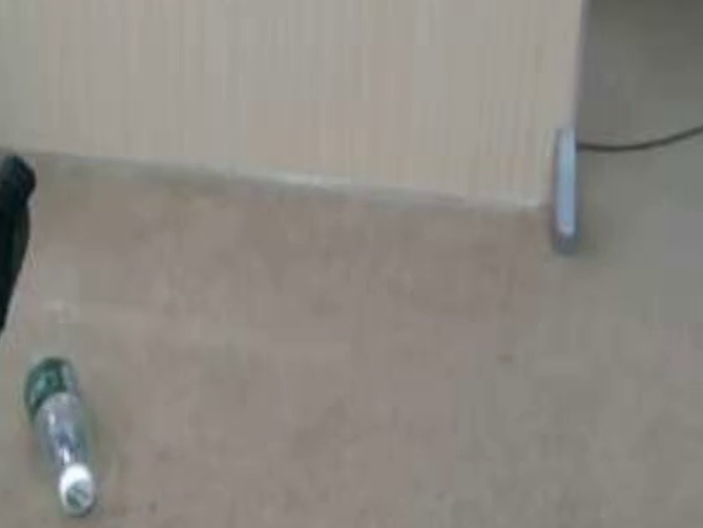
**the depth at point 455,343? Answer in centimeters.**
~109.7 cm

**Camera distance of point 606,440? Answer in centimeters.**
~95.8 cm

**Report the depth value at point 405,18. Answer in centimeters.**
~137.0 cm

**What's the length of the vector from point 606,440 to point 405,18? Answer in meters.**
~0.636 m

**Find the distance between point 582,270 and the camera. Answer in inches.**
~50.3 in

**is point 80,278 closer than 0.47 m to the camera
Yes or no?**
no

